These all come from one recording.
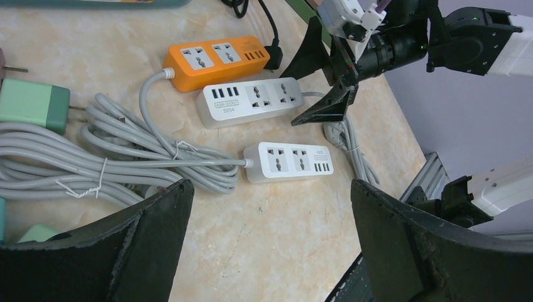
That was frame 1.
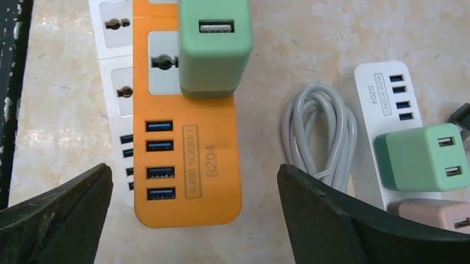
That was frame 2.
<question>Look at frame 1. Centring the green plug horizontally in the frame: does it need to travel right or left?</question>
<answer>right</answer>
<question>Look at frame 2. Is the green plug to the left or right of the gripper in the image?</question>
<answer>right</answer>
